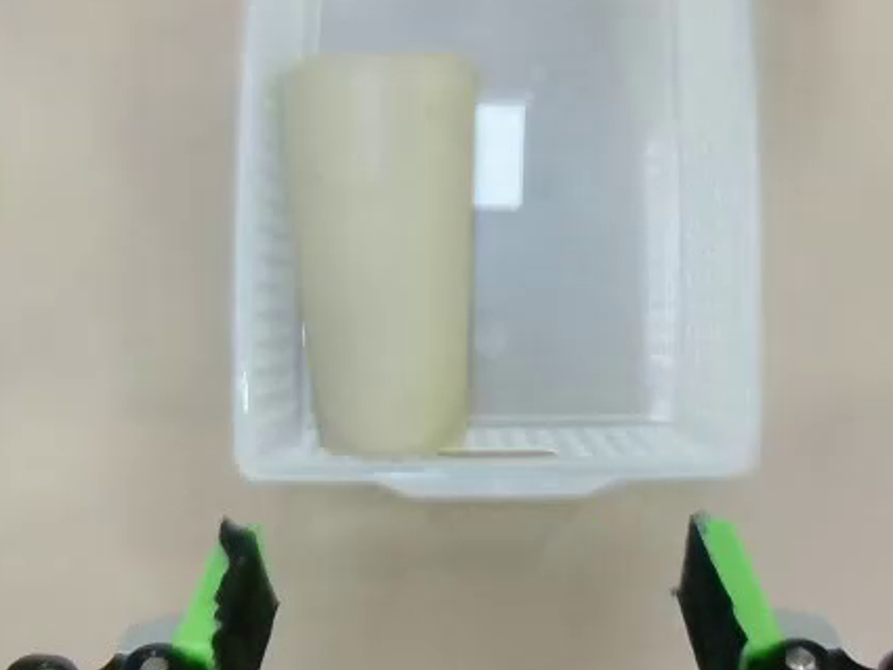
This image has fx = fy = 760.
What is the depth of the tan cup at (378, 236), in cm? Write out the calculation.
True size ≈ 15.9 cm
Edges: (378, 55), (378, 454)
Size in pixels = 454 − 55 = 399 px
Distance = focal length × true size / size in pixels = 760 × 15.9 / 399 = 30.3 cm
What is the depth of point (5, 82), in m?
0.371
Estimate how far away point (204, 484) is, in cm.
35.9
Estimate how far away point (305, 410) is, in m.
0.340
